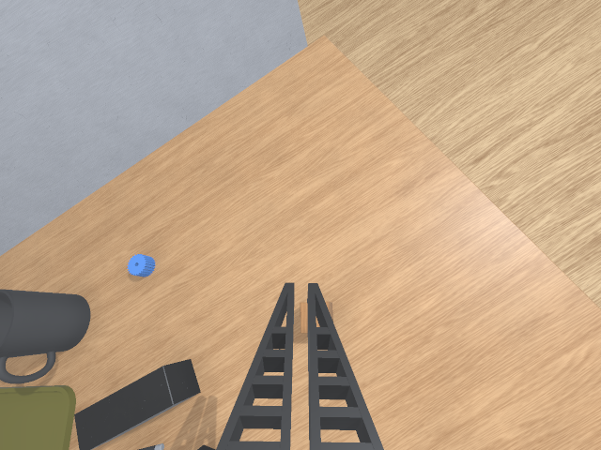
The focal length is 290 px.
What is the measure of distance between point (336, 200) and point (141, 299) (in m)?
0.349

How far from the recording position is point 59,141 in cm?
55.9

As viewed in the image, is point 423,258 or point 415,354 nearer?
point 415,354

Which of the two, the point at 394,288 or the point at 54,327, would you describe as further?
the point at 54,327

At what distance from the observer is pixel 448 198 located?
1.304ft

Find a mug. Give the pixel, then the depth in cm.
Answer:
(39, 327), 39.7 cm

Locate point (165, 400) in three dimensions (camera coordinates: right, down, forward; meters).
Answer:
(-0.162, 0.211, 0.342)

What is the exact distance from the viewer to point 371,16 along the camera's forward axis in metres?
1.569

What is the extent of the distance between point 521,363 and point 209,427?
0.392m

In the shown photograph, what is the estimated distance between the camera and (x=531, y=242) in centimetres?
35.9

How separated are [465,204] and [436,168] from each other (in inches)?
2.61

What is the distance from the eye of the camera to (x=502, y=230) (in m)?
0.370

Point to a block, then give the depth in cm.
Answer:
(135, 404), 34.9 cm

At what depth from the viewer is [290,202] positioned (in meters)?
0.450

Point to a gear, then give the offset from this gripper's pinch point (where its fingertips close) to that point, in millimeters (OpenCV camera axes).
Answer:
[141, 265], offset (-252, 30, 305)

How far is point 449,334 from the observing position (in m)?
0.349

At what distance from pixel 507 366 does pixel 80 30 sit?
2.467 ft

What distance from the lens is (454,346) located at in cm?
34.4

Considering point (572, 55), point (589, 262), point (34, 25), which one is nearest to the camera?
point (34, 25)

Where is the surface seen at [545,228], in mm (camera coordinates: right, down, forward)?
(920, 12, 1074)
